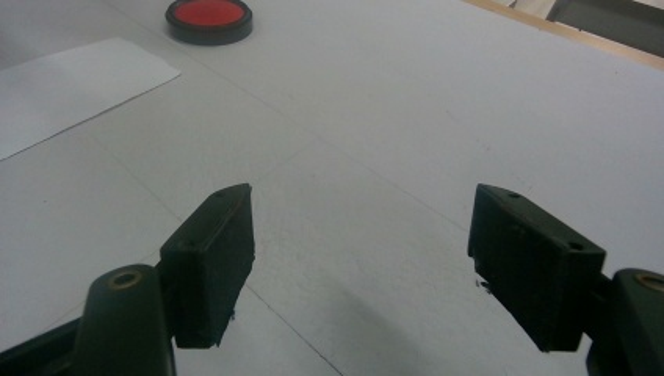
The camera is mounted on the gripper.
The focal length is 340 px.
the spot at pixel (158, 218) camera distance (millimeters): 159
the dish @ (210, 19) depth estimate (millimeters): 269
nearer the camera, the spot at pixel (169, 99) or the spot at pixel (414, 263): spot at pixel (414, 263)
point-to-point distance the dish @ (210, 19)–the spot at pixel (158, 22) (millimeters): 51
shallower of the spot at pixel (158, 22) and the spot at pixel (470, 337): spot at pixel (470, 337)
